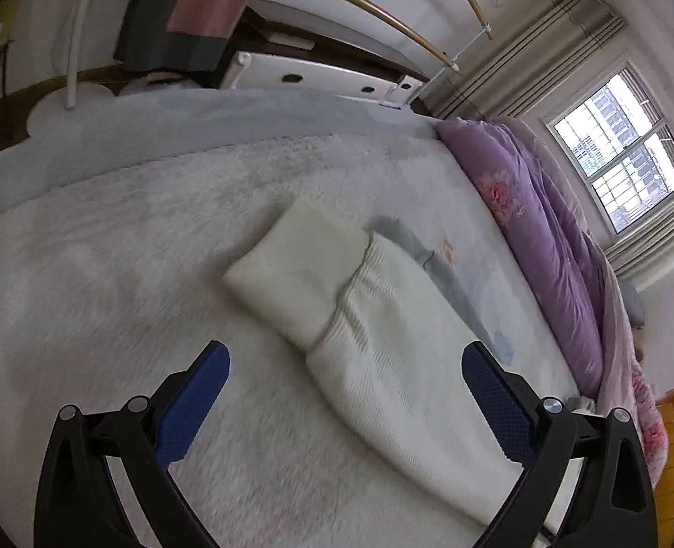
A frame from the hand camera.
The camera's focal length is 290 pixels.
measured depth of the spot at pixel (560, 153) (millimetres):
1961
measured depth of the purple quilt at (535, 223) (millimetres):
480
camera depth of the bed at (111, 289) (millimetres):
111
